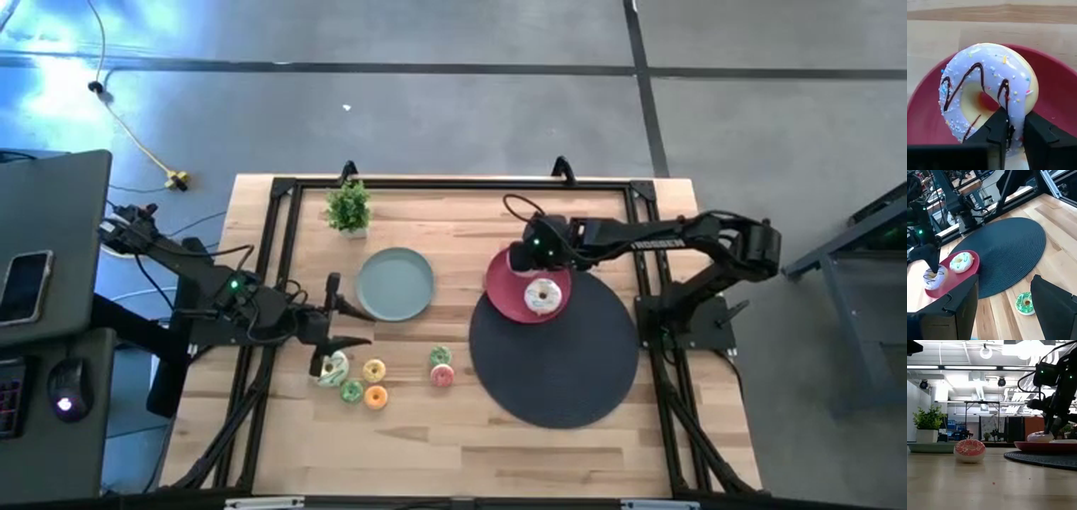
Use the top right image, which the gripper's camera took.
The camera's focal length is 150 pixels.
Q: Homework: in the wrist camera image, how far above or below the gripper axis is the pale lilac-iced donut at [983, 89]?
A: up by 0.7 inches
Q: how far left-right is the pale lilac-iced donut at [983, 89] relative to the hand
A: left by 0.8 inches
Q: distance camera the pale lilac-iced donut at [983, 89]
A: 3.9 inches
